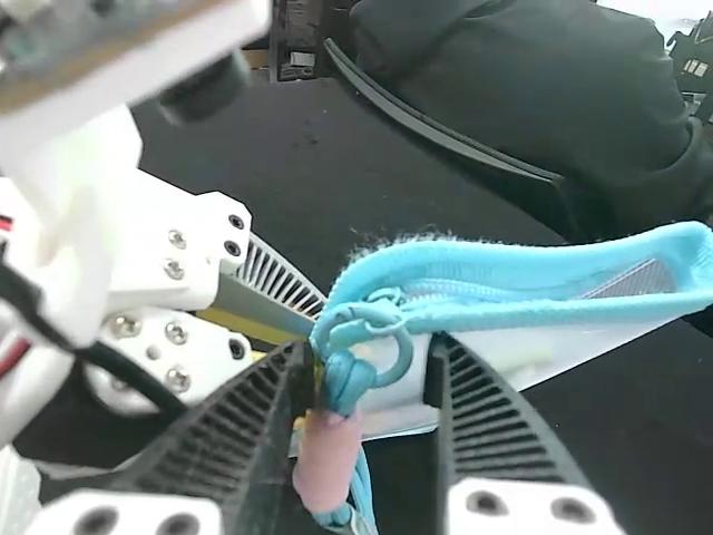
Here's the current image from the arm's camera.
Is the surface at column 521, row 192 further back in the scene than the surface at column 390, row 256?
yes

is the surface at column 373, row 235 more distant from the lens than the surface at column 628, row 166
no

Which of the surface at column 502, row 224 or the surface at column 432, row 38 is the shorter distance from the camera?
the surface at column 502, row 224

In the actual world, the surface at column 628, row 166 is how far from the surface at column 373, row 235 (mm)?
approximately 311 mm

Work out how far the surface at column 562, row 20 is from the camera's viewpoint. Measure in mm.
approximately 532 mm

